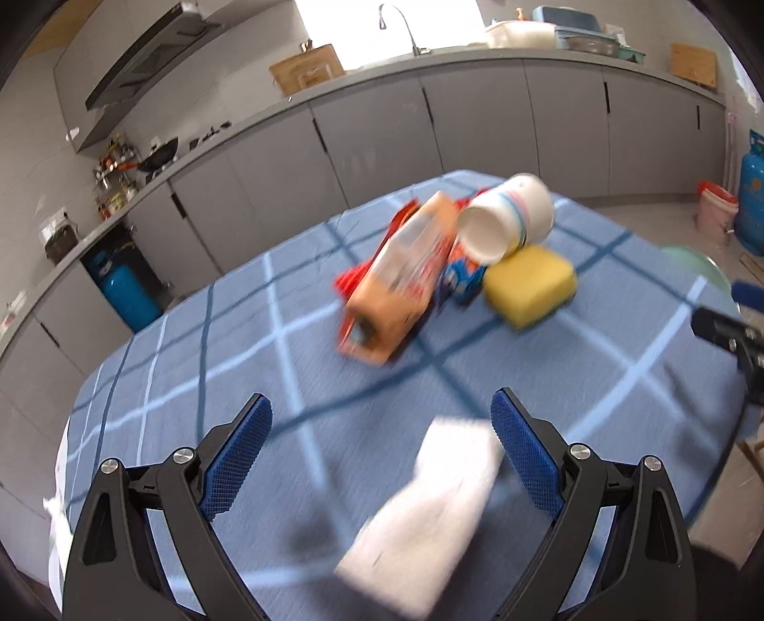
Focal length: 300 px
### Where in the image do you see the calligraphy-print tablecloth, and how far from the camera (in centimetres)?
not in this picture

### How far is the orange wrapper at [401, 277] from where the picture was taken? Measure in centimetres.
approximately 22.8 centimeters

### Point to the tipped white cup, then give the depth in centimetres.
[505, 215], 20.1 centimeters

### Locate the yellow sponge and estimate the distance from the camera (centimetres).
[530, 282], 19.5 centimeters

